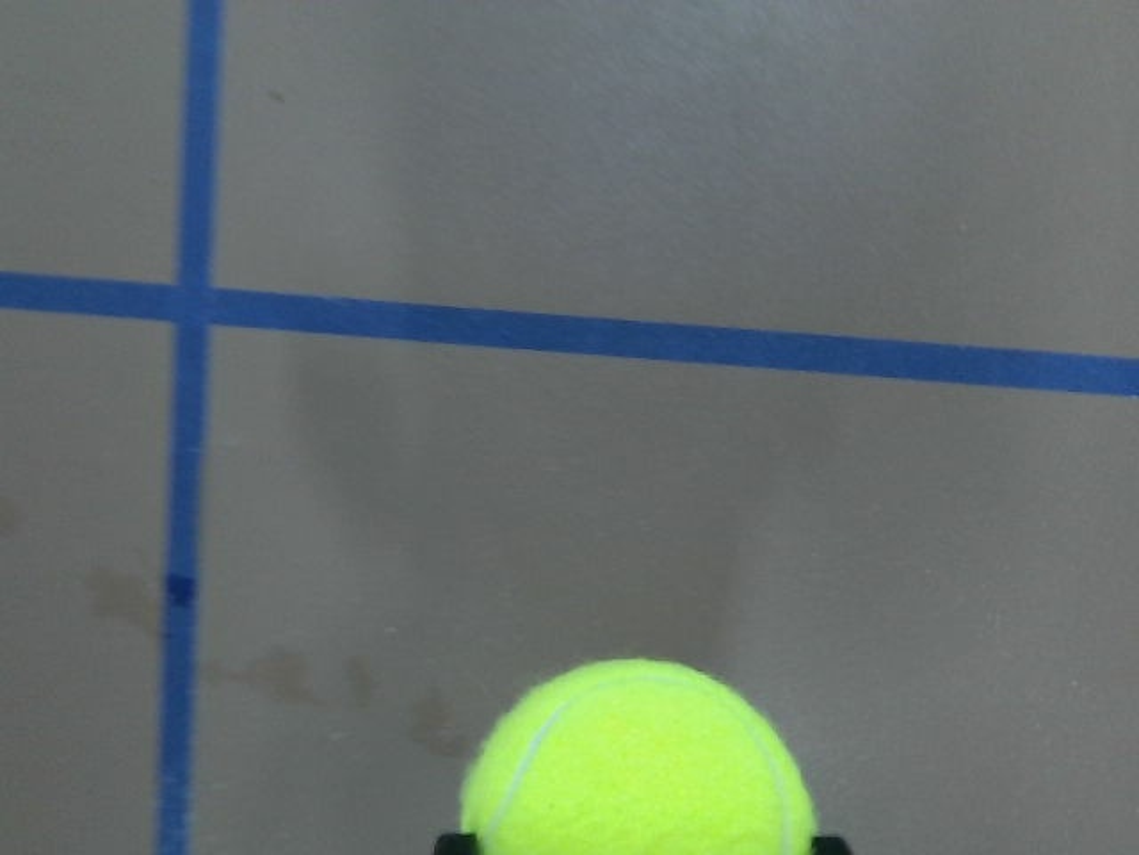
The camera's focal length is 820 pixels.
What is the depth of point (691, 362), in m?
0.224
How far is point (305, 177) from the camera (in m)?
0.225
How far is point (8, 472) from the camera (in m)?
0.234
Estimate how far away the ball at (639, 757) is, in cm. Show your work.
Real size ≈ 5.6 cm
Edges: (479, 757), (791, 757)
Apparent size = 791 - 479 = 312 px
Depth = focal length · real size / apparent size = 820 · 5.6 / 312 = 14.7 cm
